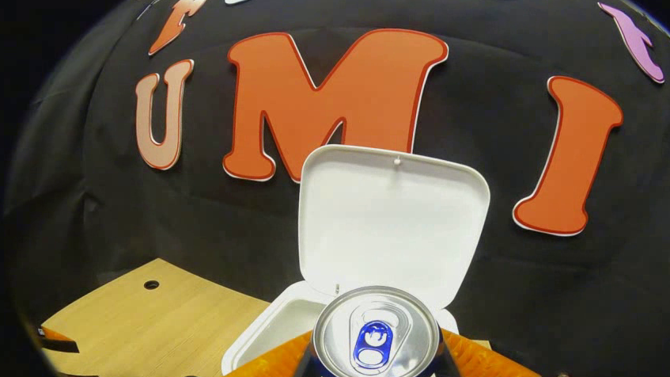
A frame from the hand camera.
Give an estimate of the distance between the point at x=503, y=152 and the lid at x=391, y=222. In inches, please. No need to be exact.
They're about 9 inches apart.
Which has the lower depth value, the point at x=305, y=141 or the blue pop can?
Pretty sure it's the blue pop can.
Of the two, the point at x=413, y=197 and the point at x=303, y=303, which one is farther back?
It's the point at x=303, y=303.
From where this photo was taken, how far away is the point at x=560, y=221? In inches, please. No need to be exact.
Maybe 12 inches.
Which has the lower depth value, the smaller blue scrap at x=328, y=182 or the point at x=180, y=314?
This photo doesn't show any smaller blue scrap.
